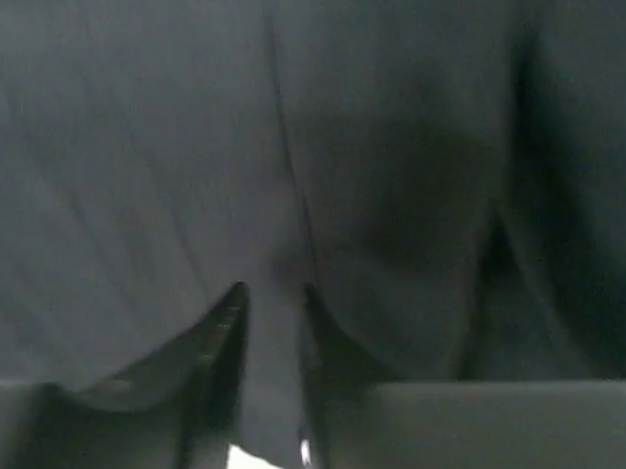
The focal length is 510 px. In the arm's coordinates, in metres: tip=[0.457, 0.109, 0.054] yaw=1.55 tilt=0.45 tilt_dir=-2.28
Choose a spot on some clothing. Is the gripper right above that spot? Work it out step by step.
Clothing: pixel (138, 153)
Where the gripper would land: (301, 240)
Error right in the image ≈ -0.060 m
Error up in the image ≈ 0.022 m
Image right, in the arm's axes = (cos(yaw), sin(yaw)) = (cos(1.55), sin(1.55)) = (0.021, 1.000)
Image up, in the arm's axes = (-sin(yaw), cos(yaw)) = (-1.000, 0.021)
Move = error right × image right + error up × image up = -0.060 × (0.021, 1.000) + 0.022 × (-1.000, 0.021) = (-0.023, -0.060) m
New position = tip + move = (0.457, 0.109) + (-0.023, -0.060) = (0.434, 0.049) m
Length of the move = √((-0.023)² + (-0.060)²) = 0.064 m
Lined up (within 0.02 m)? 0.064 ≥ 0.02, so no
